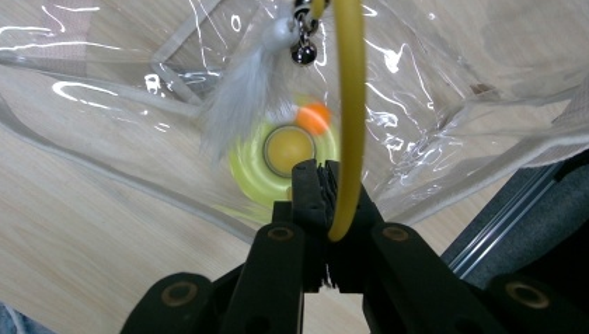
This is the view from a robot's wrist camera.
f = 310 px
pixel (66, 187) camera range: 269 mm
d(pixel (84, 225), pixel (66, 187)): 38 mm
true distance pixel (183, 138) to pixel (177, 20): 101 mm
